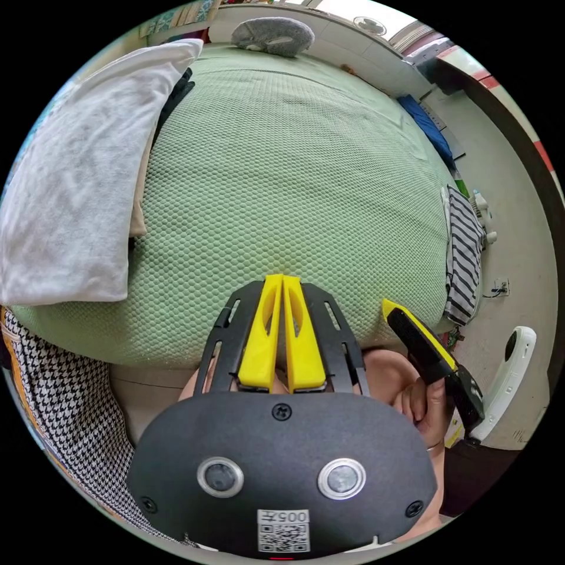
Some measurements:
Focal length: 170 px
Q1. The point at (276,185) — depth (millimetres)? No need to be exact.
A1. Approx. 218mm.

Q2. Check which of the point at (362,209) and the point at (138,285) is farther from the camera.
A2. The point at (362,209).

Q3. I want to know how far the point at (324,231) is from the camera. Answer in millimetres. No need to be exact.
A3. Approx. 232mm.

